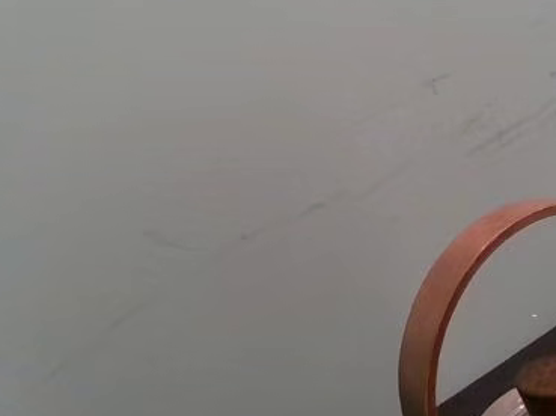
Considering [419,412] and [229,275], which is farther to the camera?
[229,275]

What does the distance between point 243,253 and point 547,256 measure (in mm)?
237

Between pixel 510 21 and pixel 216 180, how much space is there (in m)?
0.239

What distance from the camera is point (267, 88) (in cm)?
39.7

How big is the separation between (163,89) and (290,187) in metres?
0.103

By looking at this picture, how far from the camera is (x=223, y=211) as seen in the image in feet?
1.330

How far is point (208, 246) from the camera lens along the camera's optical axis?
1.336 ft

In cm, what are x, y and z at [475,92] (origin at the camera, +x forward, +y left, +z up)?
(42.2, -14.3, 8.4)

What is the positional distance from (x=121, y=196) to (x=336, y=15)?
0.601ft

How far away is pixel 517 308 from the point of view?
17.85 inches

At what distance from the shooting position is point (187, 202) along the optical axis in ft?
1.314

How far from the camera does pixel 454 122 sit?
423 millimetres

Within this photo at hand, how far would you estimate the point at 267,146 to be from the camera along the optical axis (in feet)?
1.322

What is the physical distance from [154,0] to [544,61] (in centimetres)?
27.9

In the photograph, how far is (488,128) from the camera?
1.408 feet

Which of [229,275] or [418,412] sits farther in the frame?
[229,275]

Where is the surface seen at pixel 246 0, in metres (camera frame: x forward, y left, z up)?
(0.384, 0.019, 0.131)

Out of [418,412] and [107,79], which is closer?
[418,412]

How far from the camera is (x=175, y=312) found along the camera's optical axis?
1.351ft

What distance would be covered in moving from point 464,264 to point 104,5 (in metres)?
0.288

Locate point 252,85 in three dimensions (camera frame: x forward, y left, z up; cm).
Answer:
(39.5, 1.6, 8.0)
